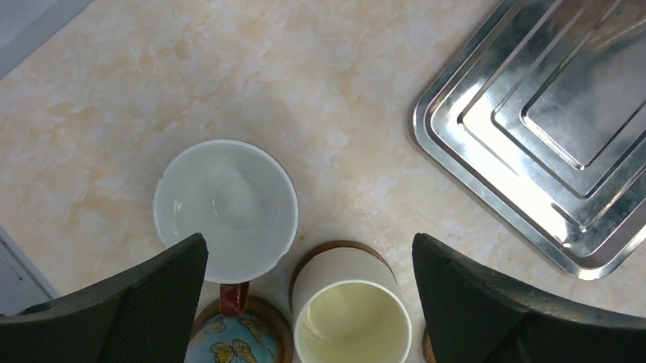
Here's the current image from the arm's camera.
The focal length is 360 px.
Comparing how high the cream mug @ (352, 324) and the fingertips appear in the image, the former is lower.
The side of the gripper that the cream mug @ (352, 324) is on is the right.
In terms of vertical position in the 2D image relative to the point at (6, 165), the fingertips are further down.
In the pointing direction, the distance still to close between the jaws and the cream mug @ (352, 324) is 5.2 cm.
